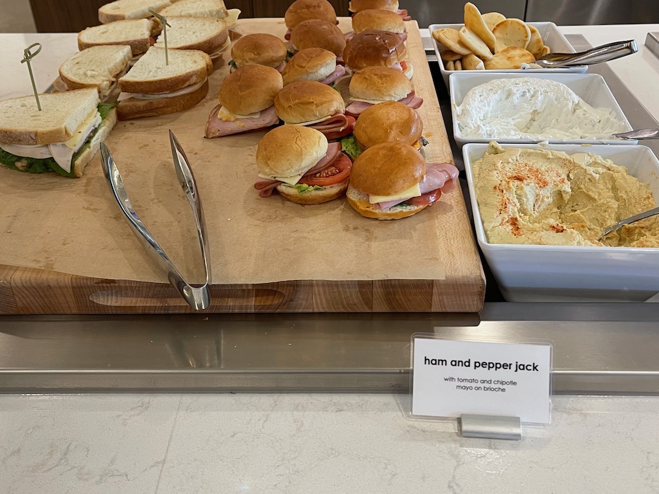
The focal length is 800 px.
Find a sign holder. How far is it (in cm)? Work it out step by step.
Location: (481, 384)
Edge pixels: (411, 373), (550, 395)
Size in pixels = √((550 − 411)² + (395 − 373)²) = 141 px
Real size ≈ 9.1 cm
Depth = focal length × real size / size in pixels = 800 × 9.1 / 141 = 51.6 cm
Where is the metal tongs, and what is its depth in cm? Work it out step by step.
Location: (148, 239)
Edge pixels: (104, 143), (206, 308)
Size in pixels = √((206 − 104)² + (308 − 143)²) = 194 px
Real size ≈ 14.8 cm
Depth = focal length × real size / size in pixels = 800 × 14.8 / 194 = 61.0 cm
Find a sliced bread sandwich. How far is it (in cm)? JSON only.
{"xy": [46, 130], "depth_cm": 71.4}
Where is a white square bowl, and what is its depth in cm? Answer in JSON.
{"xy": [594, 260], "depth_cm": 56.2}
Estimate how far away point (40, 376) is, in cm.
55.2
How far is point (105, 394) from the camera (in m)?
0.554
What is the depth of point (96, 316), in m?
0.603
